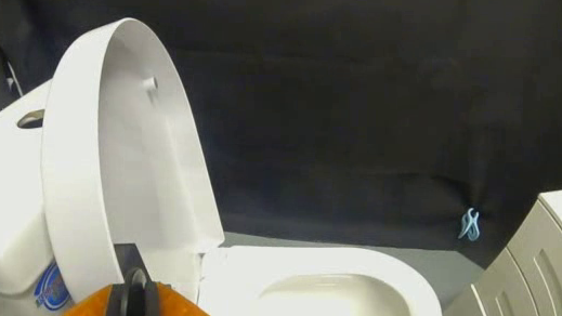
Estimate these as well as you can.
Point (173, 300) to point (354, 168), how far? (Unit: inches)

43.6

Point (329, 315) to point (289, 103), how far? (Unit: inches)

26.3

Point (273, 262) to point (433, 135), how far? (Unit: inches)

32.3

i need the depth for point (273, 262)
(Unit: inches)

23.1

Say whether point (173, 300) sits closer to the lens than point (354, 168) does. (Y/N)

Y

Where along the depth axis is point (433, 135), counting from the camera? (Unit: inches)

44.8

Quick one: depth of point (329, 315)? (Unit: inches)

24.1

